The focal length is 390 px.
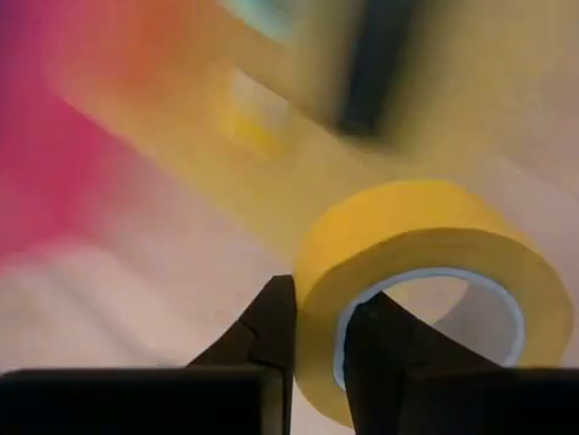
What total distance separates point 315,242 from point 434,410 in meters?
0.048

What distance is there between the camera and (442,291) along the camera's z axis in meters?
0.194

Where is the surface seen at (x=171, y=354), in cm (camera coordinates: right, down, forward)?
(-8.3, 9.6, 27.0)

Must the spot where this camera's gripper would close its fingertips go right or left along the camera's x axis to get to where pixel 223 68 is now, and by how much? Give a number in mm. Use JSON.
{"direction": "left", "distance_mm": 45}

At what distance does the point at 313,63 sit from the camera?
20.5 centimetres

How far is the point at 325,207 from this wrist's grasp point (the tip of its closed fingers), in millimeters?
106

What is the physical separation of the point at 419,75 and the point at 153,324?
229 millimetres

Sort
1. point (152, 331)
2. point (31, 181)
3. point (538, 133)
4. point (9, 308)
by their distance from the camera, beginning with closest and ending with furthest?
point (538, 133) → point (152, 331) → point (31, 181) → point (9, 308)

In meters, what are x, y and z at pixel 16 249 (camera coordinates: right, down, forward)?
(-0.232, 0.027, 0.320)

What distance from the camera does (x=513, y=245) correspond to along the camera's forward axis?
0.083 m

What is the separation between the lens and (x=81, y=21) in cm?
26.3

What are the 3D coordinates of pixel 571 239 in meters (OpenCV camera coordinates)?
(0.121, 0.010, 0.171)

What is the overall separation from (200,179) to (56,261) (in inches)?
6.19

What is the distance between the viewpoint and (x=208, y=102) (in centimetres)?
23.2

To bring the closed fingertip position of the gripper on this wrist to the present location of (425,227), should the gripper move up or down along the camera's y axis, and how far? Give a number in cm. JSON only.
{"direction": "up", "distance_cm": 1.8}

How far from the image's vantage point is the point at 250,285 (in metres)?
0.239

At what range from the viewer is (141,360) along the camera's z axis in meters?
0.282

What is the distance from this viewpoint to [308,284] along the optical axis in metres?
0.084

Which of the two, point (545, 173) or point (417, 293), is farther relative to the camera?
point (417, 293)

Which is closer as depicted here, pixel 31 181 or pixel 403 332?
pixel 403 332

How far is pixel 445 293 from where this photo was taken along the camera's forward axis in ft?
0.633

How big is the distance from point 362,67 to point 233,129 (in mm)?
79

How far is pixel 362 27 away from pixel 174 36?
11.5 cm

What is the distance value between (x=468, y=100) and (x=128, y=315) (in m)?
0.256

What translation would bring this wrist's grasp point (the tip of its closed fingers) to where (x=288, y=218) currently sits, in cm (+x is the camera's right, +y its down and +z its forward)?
(-0.7, -1.9, 11.3)

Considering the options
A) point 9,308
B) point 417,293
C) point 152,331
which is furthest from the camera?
point 9,308

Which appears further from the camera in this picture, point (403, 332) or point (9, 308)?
point (9, 308)
